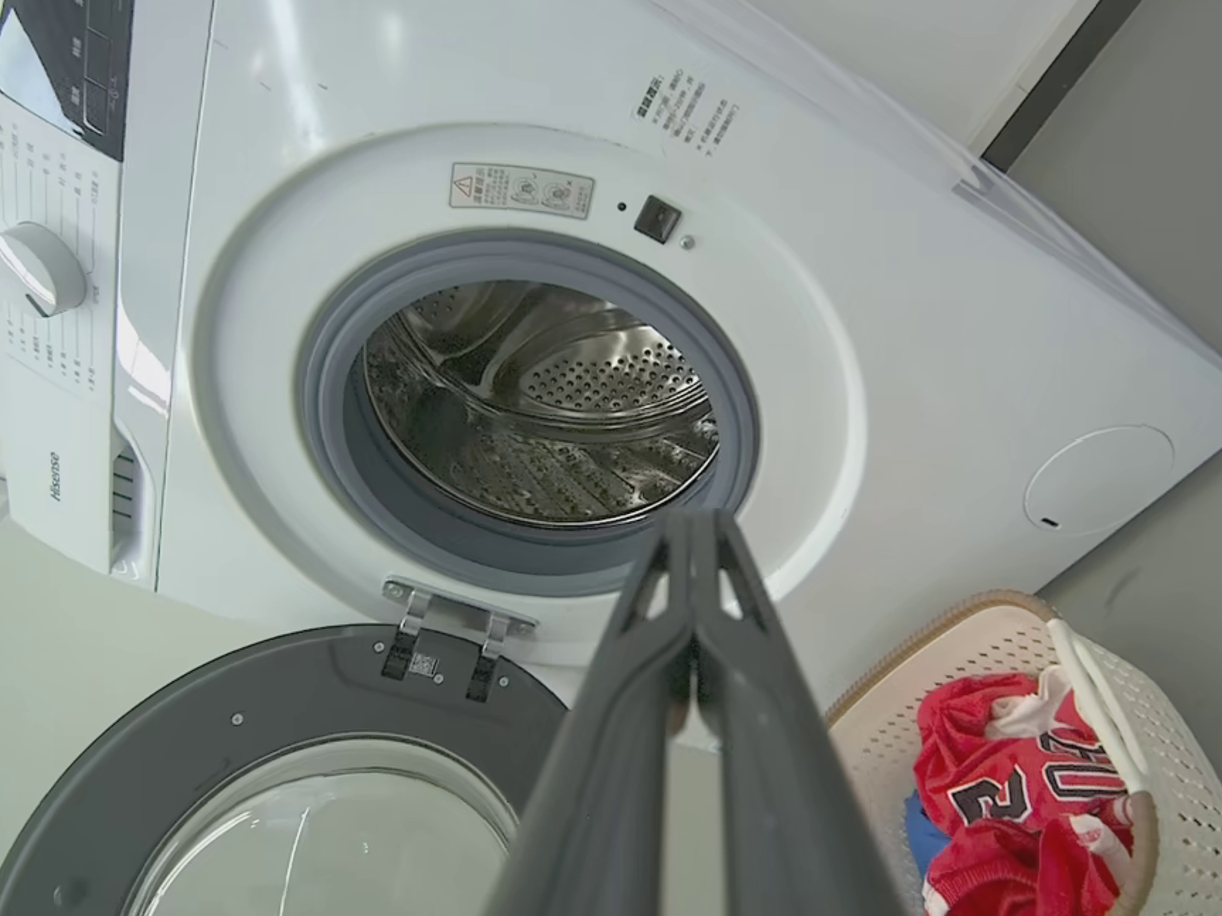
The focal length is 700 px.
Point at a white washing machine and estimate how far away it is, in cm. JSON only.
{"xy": [496, 265], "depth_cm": 43.9}
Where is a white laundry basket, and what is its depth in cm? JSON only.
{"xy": [1000, 633], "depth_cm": 55.0}
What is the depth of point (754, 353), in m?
0.48
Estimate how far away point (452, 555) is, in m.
0.62
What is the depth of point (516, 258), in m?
0.43
